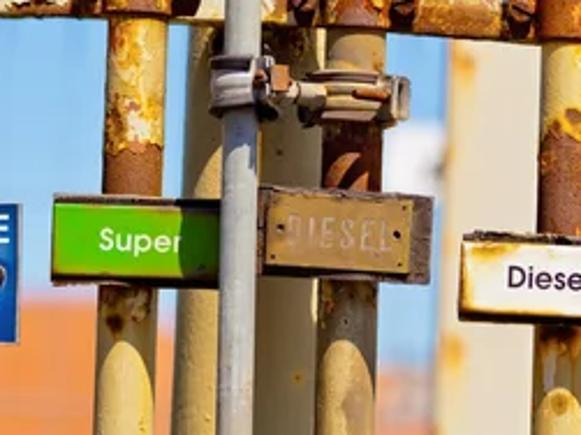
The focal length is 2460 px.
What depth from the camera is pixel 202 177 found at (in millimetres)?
4116

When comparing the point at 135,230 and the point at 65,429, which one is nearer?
the point at 135,230

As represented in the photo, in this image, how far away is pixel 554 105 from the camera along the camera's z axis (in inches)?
150

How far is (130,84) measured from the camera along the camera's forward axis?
3.79 m

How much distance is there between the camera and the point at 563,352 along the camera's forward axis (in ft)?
12.5

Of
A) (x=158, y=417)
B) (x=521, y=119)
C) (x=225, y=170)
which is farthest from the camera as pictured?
(x=158, y=417)

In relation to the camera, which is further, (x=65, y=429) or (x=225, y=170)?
(x=65, y=429)

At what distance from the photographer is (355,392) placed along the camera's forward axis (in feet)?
12.4

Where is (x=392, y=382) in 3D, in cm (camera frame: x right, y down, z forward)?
(37, 60, 894)

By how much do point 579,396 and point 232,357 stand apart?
0.58 metres

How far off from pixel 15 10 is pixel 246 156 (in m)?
0.51

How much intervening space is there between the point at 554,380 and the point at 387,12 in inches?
24.5

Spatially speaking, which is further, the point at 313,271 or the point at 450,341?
the point at 450,341

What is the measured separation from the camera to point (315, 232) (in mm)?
3710

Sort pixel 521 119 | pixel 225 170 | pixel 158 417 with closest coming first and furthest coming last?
pixel 225 170
pixel 521 119
pixel 158 417

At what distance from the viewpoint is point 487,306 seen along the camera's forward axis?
3749 millimetres

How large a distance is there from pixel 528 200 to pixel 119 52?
1.20 meters

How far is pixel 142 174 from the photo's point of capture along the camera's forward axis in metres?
3.77

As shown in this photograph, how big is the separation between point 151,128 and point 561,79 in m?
0.64

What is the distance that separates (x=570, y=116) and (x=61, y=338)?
800 cm

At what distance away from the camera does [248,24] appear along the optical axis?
3.62 meters

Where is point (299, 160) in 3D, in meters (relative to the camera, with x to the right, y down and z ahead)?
(0.02, -0.10, 4.13)

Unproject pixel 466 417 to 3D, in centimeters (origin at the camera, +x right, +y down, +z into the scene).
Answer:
(34, 38, 472)
